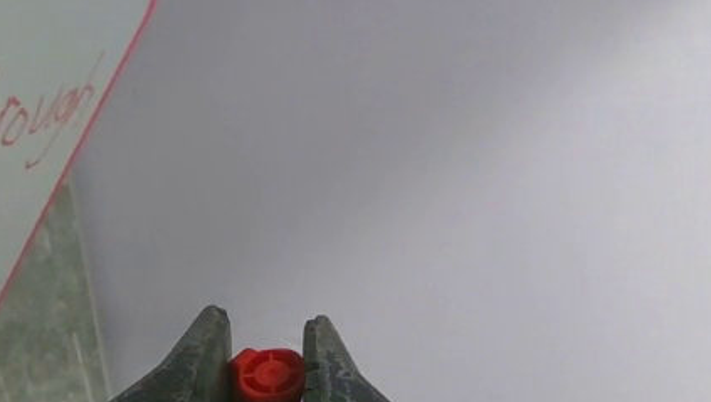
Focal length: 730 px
Say the depth of the point at (63, 350). Tell me briefly.
Answer:
Maybe 0.674 metres.
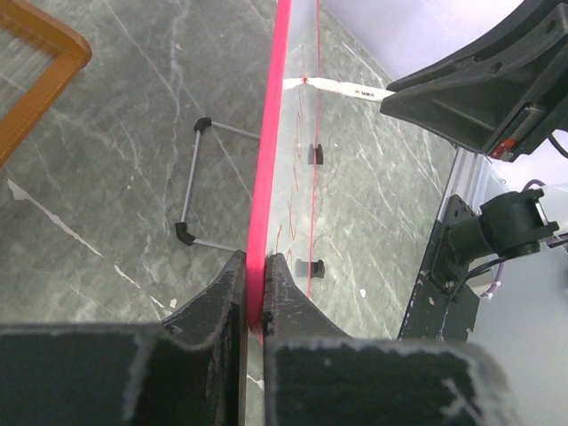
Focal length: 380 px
Say the depth of the point at (501, 197). Tell me briefly.
Answer:
Maybe 0.541 metres.
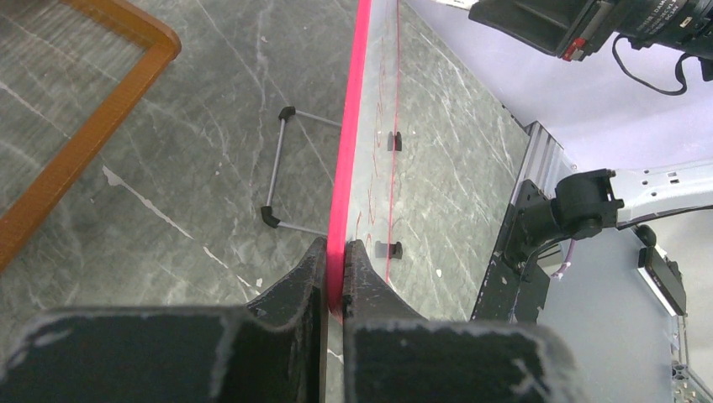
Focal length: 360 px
Say the depth of the point at (493, 189). Tell me briefly.
Answer:
Maybe 0.621 metres.
